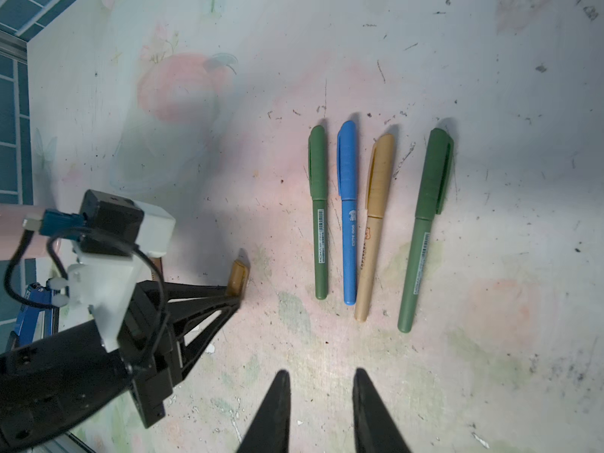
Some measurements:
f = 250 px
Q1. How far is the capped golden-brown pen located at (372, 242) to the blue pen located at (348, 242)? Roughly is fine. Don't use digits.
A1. two centimetres

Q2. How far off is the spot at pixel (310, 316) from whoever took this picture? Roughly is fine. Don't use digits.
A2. twenty-three centimetres

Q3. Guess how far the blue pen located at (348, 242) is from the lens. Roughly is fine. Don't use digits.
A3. twenty-one centimetres

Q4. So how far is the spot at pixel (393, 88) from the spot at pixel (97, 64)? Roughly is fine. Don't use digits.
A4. forty-seven centimetres

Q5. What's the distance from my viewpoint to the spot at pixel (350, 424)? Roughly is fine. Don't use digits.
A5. twenty-one centimetres

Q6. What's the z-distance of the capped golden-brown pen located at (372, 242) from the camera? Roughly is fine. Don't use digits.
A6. twenty centimetres

